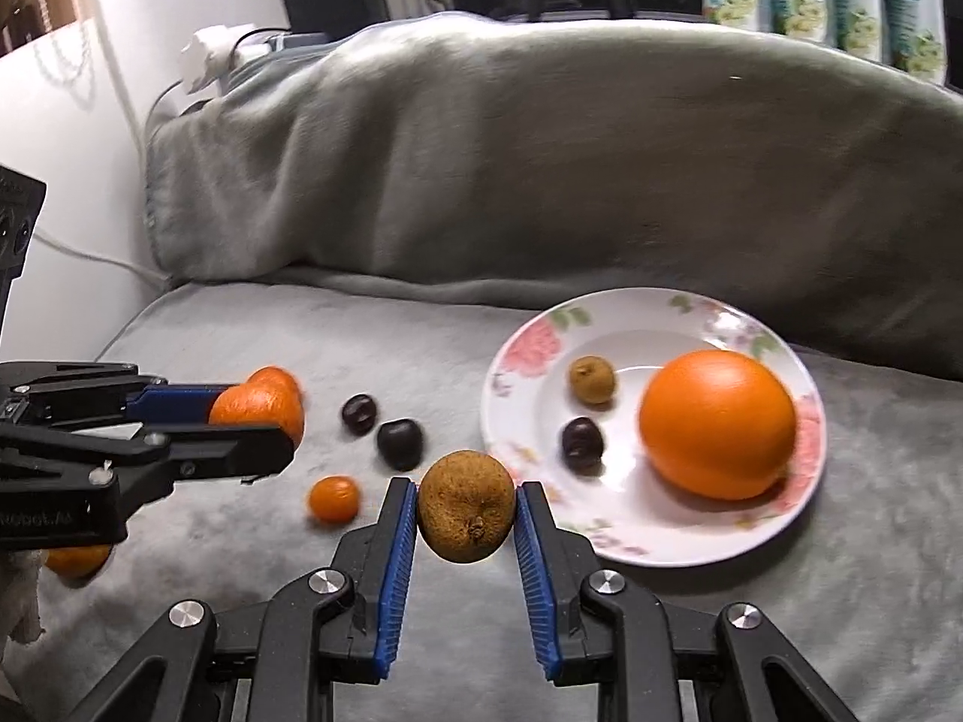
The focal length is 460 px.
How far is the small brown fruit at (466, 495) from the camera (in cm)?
11.8
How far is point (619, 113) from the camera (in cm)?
21.4
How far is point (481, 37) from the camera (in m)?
0.222
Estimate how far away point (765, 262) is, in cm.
23.3
